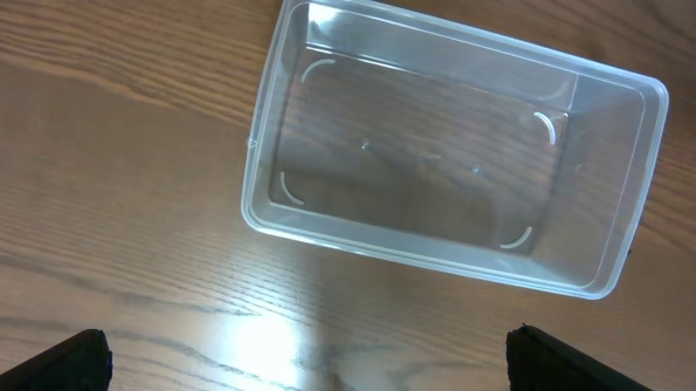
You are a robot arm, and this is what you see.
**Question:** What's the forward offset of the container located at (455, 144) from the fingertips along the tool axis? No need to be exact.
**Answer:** The remaining forward travel before the fingers are even with the container is 32cm.

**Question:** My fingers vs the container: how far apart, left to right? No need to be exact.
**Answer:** To line the gripper up with the container, it needs to move 14cm right.

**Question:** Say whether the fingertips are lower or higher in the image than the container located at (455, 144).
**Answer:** In the image, the fingertips appear lower than the container located at (455, 144).

